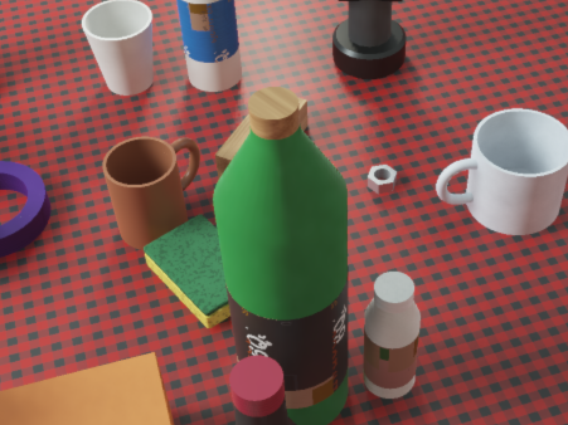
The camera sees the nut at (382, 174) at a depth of 95 cm.
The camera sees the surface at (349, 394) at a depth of 79 cm.
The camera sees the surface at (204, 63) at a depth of 103 cm.
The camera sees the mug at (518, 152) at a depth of 94 cm.
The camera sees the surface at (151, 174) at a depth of 92 cm.
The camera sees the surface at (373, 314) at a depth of 72 cm.
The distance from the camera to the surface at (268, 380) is 53 cm.
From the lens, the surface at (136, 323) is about 85 cm away.
